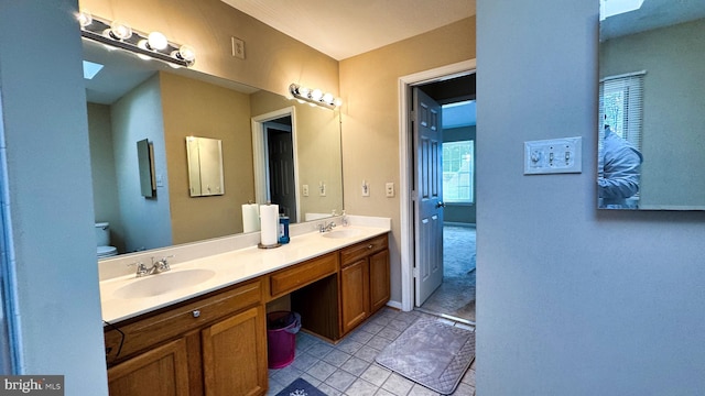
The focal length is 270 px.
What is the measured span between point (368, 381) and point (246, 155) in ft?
5.68

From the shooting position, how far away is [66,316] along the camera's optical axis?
558 mm

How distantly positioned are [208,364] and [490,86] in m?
1.73

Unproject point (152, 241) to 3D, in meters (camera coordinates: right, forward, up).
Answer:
(-1.12, 1.52, -0.24)

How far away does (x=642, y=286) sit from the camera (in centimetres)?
90

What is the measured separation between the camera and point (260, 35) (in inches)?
81.0

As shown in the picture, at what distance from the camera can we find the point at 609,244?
0.94 m

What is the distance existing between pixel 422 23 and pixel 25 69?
233 cm

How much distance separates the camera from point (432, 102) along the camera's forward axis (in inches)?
114

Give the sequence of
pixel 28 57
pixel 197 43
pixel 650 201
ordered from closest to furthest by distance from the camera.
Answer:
pixel 28 57
pixel 650 201
pixel 197 43

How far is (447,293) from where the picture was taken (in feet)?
9.68

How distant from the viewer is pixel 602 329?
0.96 metres

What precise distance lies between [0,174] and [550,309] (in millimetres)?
1564

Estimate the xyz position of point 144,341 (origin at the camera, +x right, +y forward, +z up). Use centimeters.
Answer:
(-80, 105, -56)

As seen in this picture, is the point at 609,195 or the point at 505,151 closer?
the point at 609,195

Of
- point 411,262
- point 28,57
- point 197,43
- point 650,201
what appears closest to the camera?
point 28,57

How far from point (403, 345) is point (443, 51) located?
236 centimetres

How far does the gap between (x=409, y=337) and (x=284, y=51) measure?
253cm

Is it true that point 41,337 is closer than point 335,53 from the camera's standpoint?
Yes

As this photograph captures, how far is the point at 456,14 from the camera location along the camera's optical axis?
2.07 metres

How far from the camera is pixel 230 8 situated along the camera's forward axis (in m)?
1.86

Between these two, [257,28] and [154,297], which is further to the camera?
[257,28]

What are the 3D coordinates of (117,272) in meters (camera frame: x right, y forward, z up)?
(-1.19, 1.37, -0.38)
